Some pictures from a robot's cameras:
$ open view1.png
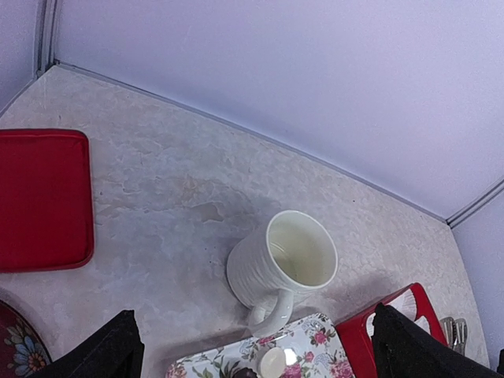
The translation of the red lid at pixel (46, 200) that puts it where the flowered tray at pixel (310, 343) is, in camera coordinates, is 30 cm to the right, 17 cm down and 5 cm forward.
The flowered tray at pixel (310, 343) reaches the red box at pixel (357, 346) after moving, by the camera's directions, 5 cm to the right, 0 cm down and 2 cm back.
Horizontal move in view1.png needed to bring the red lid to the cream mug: right.
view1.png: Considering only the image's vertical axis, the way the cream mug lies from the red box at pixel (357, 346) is up.
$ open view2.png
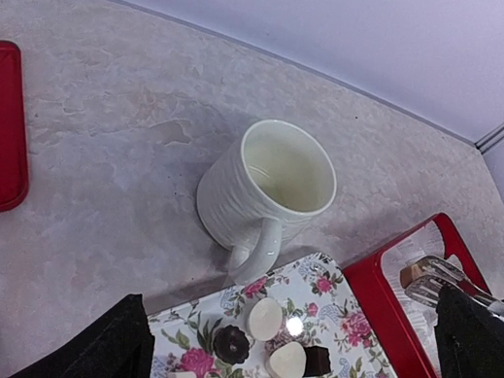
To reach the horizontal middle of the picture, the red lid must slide right.
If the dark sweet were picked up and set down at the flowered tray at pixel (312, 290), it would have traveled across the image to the right.
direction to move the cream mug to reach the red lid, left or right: left
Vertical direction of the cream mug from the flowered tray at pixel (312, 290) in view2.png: up
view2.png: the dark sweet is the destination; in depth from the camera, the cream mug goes closer
